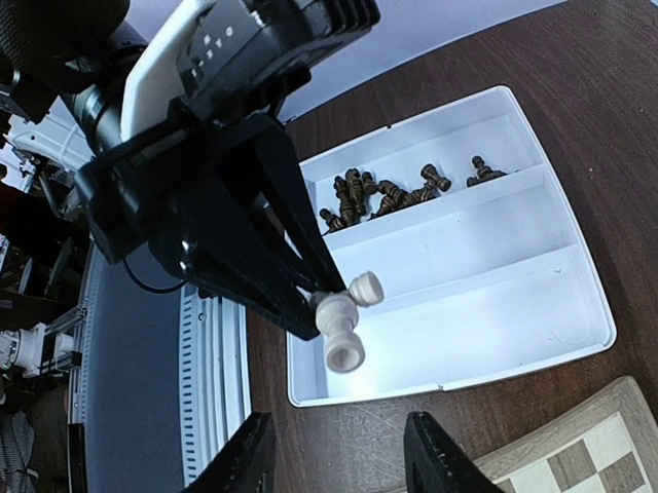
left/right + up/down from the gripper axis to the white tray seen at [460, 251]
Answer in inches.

right 4.4 inches, then down 1.6 inches

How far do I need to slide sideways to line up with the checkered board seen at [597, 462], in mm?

right 184 millimetres

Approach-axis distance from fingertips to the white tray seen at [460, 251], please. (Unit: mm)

216 millimetres

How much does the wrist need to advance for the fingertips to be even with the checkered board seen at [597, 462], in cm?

2.5 centimetres

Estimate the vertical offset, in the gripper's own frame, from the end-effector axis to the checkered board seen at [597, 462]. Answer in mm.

down 120 millimetres

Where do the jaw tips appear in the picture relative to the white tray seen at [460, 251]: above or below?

below

